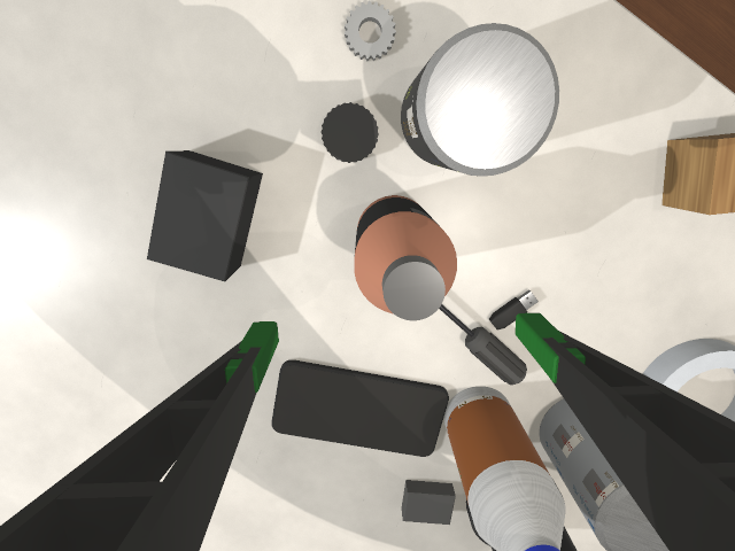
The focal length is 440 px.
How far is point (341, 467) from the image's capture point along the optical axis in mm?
418

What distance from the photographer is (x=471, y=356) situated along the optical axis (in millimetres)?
386

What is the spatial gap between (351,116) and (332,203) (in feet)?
0.226

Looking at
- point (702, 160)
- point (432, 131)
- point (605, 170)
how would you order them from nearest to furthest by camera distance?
point (432, 131) < point (702, 160) < point (605, 170)

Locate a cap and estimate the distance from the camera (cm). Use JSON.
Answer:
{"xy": [349, 132], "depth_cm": 31.2}

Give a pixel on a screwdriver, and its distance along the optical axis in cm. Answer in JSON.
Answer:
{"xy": [492, 351], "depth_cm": 35.9}

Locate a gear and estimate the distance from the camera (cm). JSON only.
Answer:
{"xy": [370, 16], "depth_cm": 30.0}

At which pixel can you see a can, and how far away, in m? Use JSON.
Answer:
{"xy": [482, 101], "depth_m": 0.223}

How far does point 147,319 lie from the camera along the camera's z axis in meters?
0.373

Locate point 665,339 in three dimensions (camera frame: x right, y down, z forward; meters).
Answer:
(0.260, 0.056, 0.382)

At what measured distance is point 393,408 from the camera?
0.390 metres

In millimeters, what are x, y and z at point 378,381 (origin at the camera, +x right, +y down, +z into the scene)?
(10, 93, 383)

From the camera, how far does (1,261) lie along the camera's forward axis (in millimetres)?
358

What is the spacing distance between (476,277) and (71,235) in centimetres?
33.0

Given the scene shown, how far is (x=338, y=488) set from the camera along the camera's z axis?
42.5cm

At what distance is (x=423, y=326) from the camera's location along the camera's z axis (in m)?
0.377

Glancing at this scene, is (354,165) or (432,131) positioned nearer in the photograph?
(432,131)

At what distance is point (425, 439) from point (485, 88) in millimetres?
302

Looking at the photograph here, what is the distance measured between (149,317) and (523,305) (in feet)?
1.028

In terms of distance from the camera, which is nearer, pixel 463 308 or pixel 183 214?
pixel 183 214

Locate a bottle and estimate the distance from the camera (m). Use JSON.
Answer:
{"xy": [403, 250], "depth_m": 0.227}

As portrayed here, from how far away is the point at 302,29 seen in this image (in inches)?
12.26

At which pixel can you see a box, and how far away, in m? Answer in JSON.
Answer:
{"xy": [202, 214], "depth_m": 0.304}
